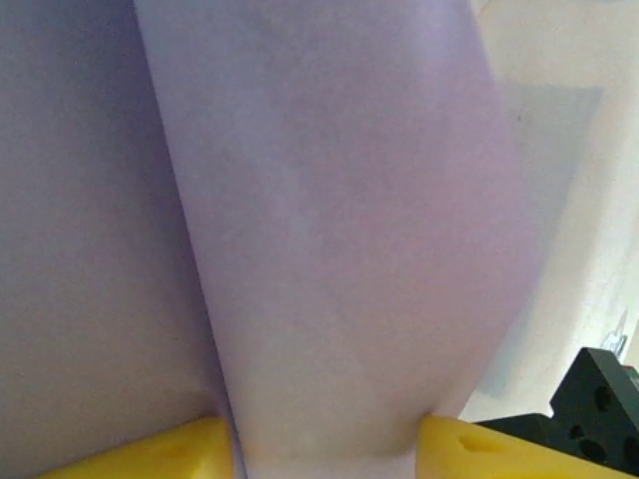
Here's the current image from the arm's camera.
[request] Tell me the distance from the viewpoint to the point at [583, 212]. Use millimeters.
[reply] approx. 258 mm
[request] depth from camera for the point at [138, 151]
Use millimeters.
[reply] approx. 68 mm
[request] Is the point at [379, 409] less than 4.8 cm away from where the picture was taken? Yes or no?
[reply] no
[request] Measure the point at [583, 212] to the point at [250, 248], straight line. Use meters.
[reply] approx. 0.23 m
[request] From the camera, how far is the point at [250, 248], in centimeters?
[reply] approx. 8 cm
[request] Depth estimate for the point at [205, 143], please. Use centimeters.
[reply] approx. 7 cm
